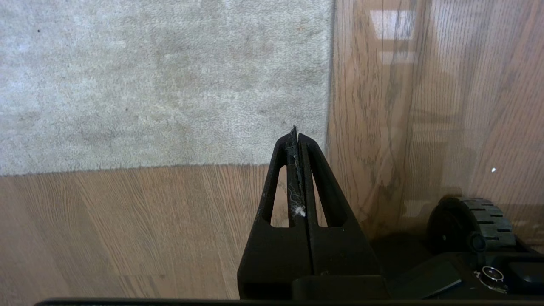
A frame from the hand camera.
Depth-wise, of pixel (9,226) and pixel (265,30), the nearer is pixel (265,30).
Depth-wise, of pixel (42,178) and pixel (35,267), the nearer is pixel (42,178).
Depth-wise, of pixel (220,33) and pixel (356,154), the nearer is pixel (220,33).
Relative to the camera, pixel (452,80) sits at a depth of 44 cm.
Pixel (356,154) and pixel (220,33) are 31 cm apart.
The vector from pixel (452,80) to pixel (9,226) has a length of 92 cm.
